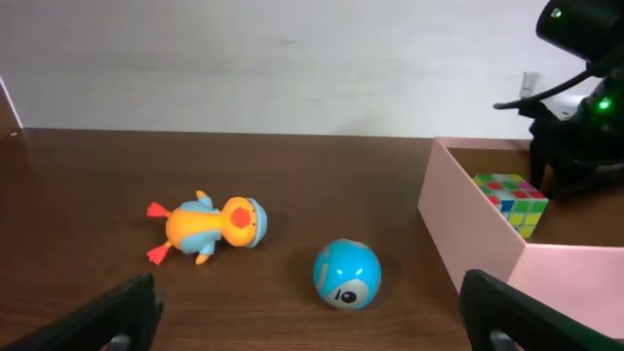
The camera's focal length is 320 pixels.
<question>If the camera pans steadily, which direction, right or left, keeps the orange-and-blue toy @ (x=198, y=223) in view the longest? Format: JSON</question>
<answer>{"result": "left"}</answer>
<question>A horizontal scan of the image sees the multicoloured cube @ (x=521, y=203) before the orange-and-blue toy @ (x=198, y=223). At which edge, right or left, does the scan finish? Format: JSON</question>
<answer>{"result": "left"}</answer>
